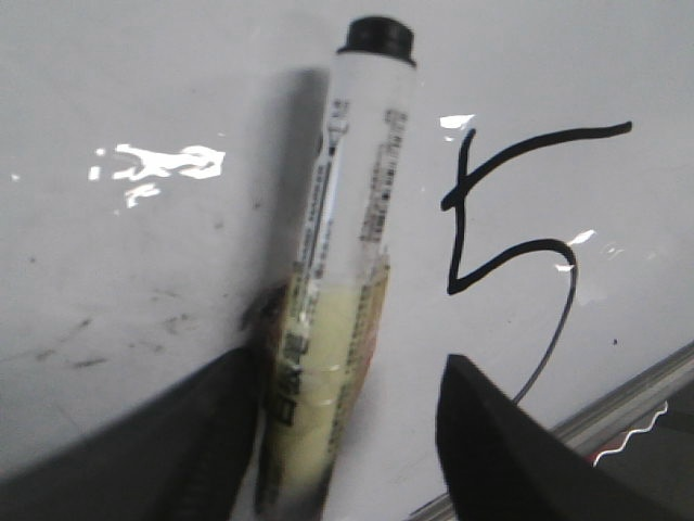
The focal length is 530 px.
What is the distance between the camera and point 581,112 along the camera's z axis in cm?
17.0

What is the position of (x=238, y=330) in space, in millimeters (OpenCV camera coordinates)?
(-25, 21, 123)

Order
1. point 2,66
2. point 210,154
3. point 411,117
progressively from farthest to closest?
1. point 411,117
2. point 210,154
3. point 2,66

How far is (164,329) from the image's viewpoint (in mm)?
114

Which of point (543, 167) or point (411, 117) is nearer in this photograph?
point (411, 117)

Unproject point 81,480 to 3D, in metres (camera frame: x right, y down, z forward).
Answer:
(-0.033, 0.030, 0.067)

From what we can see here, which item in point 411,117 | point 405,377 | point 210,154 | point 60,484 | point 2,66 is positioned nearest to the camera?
point 60,484

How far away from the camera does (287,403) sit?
10.6 cm

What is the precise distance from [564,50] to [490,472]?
12.0 cm

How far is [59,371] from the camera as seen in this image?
0.343ft

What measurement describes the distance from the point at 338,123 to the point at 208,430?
0.07 metres

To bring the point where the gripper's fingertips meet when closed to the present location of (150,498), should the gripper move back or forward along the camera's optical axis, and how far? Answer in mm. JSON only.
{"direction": "back", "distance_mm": 34}

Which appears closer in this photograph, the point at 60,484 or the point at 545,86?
the point at 60,484

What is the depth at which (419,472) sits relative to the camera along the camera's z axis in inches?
6.71

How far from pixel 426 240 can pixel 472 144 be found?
0.096 feet

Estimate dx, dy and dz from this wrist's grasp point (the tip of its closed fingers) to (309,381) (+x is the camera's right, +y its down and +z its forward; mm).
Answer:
(-7, -5, -12)

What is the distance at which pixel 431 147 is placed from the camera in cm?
14.0

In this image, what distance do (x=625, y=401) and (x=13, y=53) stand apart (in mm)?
246

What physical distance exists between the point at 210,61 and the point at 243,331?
0.195 ft

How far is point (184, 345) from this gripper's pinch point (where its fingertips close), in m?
0.04

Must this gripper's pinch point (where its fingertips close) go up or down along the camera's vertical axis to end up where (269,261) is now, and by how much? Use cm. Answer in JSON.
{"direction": "up", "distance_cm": 2.8}

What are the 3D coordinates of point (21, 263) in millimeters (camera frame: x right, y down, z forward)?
(-58, 4, 96)

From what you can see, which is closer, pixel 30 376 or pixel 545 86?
pixel 30 376

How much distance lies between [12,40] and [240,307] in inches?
2.60

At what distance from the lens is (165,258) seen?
11.0 centimetres

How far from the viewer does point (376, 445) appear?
0.16 m

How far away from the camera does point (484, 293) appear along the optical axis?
0.548 feet
